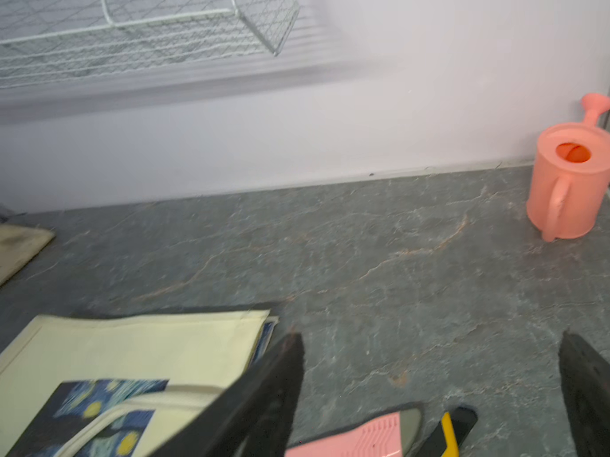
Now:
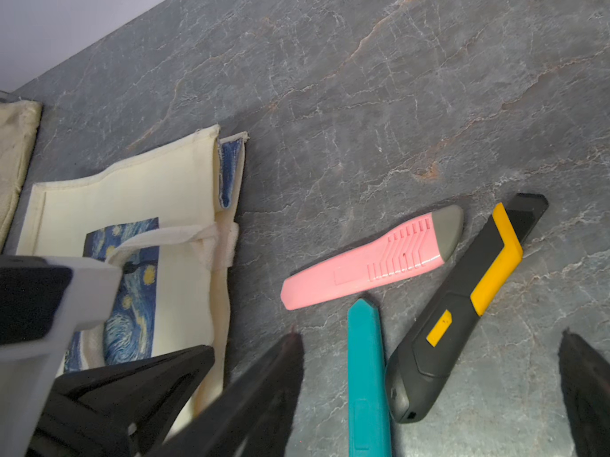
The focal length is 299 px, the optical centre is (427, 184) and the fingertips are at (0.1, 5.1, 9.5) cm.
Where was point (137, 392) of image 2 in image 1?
out of view
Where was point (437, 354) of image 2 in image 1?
out of view
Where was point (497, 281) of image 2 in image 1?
out of view
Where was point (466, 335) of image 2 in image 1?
out of view
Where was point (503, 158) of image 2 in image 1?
[452, 377]
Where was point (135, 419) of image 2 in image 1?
out of view
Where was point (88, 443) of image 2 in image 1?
out of view
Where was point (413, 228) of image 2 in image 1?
[384, 423]
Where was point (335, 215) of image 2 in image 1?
[319, 402]
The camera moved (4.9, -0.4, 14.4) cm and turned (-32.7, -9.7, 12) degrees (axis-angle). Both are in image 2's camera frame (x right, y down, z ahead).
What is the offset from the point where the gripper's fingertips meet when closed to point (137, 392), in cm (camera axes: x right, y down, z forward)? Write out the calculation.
Same point in image 1: out of view, so can't triangulate
Depth by eye ≈ 18.3 cm
Right of the camera ≈ -17.9 cm
Down from the camera ≈ 11.9 cm
From the fingertips = (right, down, depth) - fingertips = (-17.9, 11.9, 18.3) - (0.1, 5.1, 9.5) = (-18.0, 6.8, 8.8) cm
If I closed now, would that point be between the fingertips? no
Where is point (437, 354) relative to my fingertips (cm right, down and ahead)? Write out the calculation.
Same point in image 1: out of view, so can't triangulate
Depth by eye ≈ 17.6 cm
Right of the camera ≈ 0.6 cm
Down from the camera ≈ 9.4 cm
From the fingertips = (right, down, depth) - fingertips = (0.6, 9.4, 17.6) - (0.1, 5.1, 9.5) = (0.5, 4.3, 8.1) cm
If I closed now, would that point be between the fingertips? no
